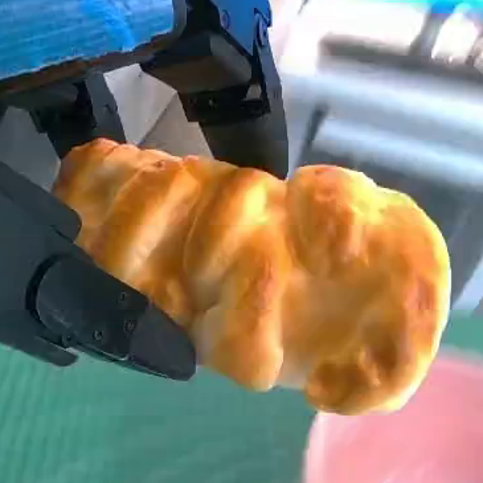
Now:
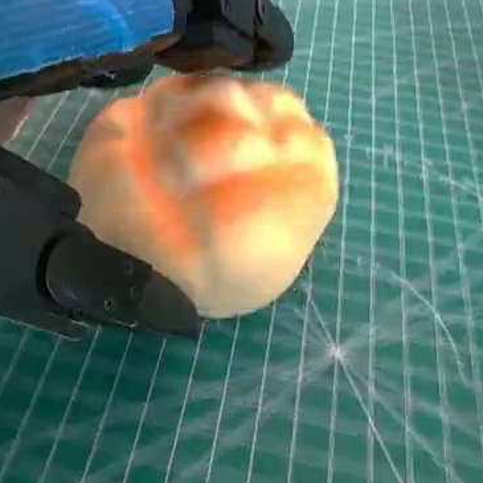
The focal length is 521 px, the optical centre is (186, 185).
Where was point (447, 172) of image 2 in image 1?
out of view
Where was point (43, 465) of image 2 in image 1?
out of view
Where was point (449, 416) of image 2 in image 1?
out of view
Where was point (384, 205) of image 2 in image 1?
out of view
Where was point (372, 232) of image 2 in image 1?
out of view
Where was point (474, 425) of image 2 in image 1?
out of view
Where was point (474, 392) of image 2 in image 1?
out of view
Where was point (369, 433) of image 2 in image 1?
out of view
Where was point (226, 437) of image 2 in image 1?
out of view
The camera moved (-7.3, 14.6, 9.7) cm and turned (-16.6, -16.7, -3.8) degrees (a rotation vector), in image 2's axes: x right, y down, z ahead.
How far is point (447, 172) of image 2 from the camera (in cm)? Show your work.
In image 1: out of view, so can't triangulate
Depth by eye ≈ 19.5 cm
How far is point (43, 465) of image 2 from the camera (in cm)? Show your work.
In image 1: out of view, so can't triangulate
Depth by eye ≈ 12.3 cm
